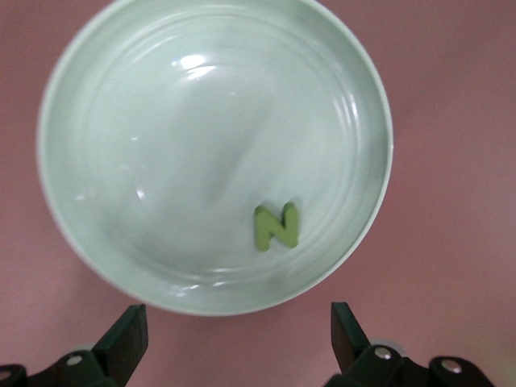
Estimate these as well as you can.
Which one, up or down in the camera frame, makes the tool point straight at the pale green plate near (192, 113)?
Answer:
Up.
Left/right offset of the pale green plate near (192, 113) with respect to the end effector (centimeters)? Roughly is fine. Write numbers in words.
Answer:
Left three centimetres.
Work out whether, in its camera frame, the gripper shifts up or down to point straight at the green letter near (268, 226).
Answer:
Up.
how much further forward from the gripper tips to the pale green plate near (192, 113)
[centimeters] Roughly is fine. Write numbers in words.
Answer:
Three centimetres.
Along the approach vector, what's the offset from the TCP to the green letter near (268, 226) (centimeters)? Roughly is fine. Write numbers in words.
Answer:
Five centimetres.
